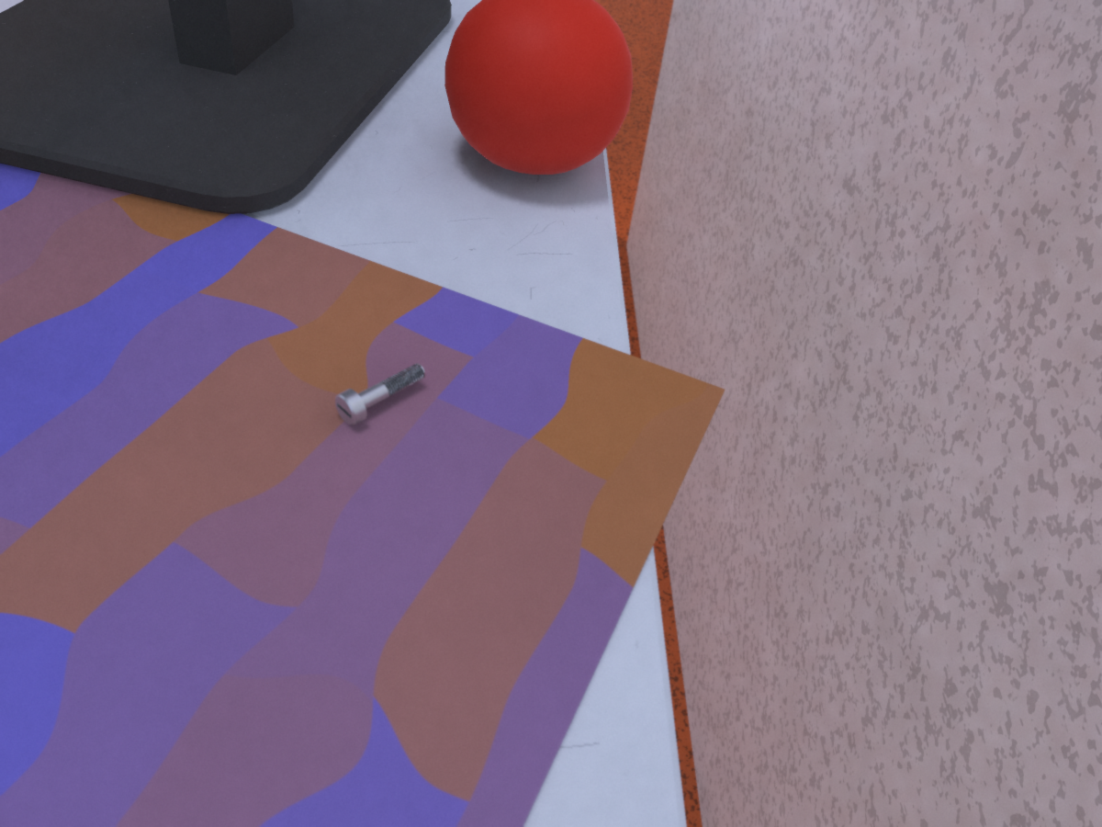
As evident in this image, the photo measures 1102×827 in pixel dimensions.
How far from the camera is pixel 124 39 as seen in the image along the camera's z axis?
0.39 metres

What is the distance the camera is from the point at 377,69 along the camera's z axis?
15.52 inches

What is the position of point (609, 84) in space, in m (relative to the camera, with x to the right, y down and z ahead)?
(0.021, -0.118, 0.329)

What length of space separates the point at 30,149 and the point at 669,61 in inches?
49.60

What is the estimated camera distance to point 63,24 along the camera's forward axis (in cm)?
39.4

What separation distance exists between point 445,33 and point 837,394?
1.296 ft

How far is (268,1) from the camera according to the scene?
0.39 metres

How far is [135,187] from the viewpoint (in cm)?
32.2

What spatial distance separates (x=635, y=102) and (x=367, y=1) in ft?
6.09

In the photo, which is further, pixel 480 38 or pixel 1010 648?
pixel 1010 648

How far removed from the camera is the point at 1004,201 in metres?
0.48

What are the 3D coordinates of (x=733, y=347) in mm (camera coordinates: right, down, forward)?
(194, -70, 979)

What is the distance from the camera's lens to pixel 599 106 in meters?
0.33

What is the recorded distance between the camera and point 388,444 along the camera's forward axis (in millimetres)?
253

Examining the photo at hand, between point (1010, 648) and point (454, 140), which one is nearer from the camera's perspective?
point (454, 140)

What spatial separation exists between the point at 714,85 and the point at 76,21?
87.9 cm

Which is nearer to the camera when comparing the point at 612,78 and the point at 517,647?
the point at 517,647
